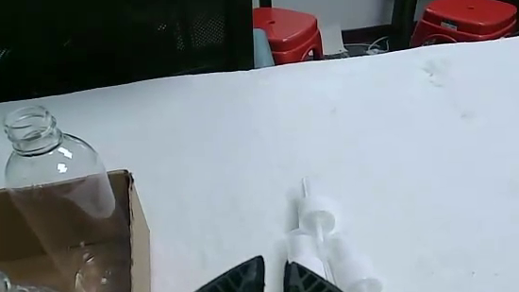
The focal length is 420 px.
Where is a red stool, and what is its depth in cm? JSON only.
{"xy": [458, 17], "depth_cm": 153.5}
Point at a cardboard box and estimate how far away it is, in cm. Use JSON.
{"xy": [11, 246], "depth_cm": 26.9}
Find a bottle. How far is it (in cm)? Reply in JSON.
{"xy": [72, 215], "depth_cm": 20.6}
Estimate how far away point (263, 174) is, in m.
0.34
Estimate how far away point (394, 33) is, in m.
2.25
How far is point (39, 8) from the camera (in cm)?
53.2
